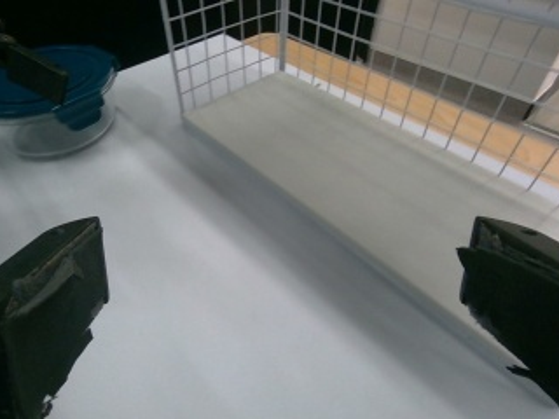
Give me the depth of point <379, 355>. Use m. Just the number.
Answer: 0.250
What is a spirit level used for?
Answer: A spirit level is used to check whether a surface is level or upright.
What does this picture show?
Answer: It shows a robot gripper's two dark jaws over a white surface, with a pale board edged by a white wire grid and a blue-lidded clear container nearby.
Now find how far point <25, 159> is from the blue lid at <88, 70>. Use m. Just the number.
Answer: 0.113
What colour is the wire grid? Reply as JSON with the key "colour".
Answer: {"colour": "white"}
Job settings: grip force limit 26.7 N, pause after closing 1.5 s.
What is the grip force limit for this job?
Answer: The grip force limit is 26.7 N.
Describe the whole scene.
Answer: A white surface fills much of the view, with dark, worn gripper jaws at the left and right edges. A pale flat board with white wire grid panels along its far sides lies to the right, and a clear container with a blue lid sits at the upper left. Behind the grid there is a strip of light wood.
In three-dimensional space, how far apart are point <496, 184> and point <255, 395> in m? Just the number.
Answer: 0.268
